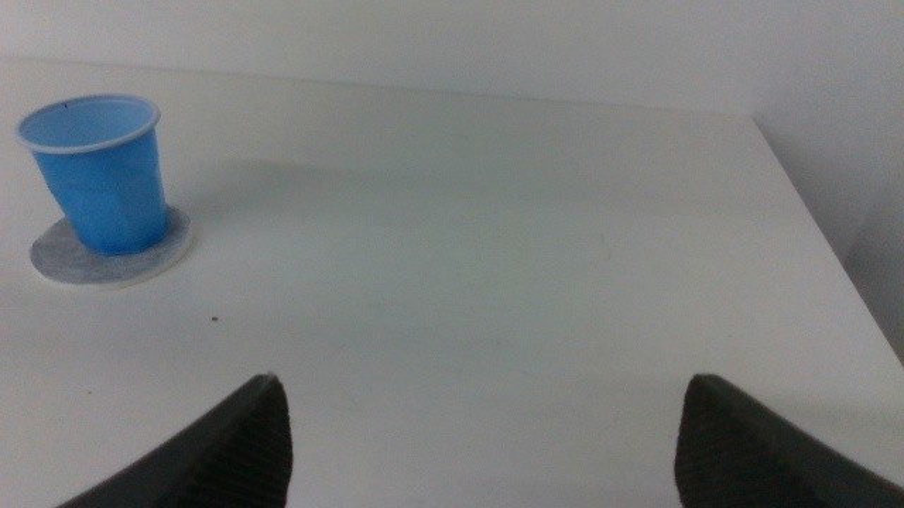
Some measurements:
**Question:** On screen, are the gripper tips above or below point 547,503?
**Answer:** In the picture, the gripper tips are above point 547,503.

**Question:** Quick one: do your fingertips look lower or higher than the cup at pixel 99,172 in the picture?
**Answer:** In the picture, the fingertips appear lower than the cup at pixel 99,172.

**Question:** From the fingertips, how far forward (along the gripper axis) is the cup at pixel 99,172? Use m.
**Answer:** Looks like 0.230 m.

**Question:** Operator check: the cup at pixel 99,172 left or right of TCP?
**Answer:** Left.

